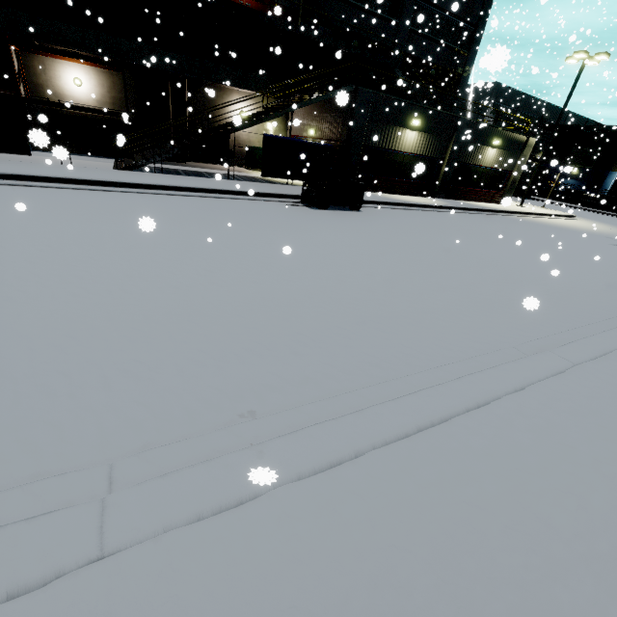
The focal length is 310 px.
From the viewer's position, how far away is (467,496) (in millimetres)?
2127

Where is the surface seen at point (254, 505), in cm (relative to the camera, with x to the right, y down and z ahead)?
(-33, 120, 188)

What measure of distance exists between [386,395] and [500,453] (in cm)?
106

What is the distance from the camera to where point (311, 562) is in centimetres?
166

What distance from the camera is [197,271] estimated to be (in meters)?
5.45

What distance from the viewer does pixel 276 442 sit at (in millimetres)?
2252

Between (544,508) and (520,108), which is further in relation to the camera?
(520,108)

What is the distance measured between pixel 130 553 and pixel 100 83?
76.6 feet

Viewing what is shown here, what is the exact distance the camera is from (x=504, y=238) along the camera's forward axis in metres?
12.8

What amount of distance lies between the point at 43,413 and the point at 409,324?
444 cm

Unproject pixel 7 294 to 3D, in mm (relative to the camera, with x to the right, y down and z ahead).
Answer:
(-3889, -180, 3982)

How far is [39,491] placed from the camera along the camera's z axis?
1.95 metres

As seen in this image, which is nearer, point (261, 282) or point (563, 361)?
point (563, 361)

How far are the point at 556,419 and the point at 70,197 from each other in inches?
456

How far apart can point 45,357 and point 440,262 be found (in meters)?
8.16

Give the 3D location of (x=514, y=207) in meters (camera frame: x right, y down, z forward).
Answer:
(15.84, -7.75, 23.73)

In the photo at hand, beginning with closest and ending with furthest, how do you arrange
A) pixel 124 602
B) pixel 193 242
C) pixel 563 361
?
pixel 124 602, pixel 563 361, pixel 193 242

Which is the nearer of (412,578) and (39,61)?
(412,578)

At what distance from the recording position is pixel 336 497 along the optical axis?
200 centimetres

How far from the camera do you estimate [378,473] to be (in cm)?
219

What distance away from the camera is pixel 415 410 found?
2.75m

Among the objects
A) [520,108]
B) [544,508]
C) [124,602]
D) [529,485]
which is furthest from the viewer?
[520,108]

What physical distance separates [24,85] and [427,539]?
24340 mm
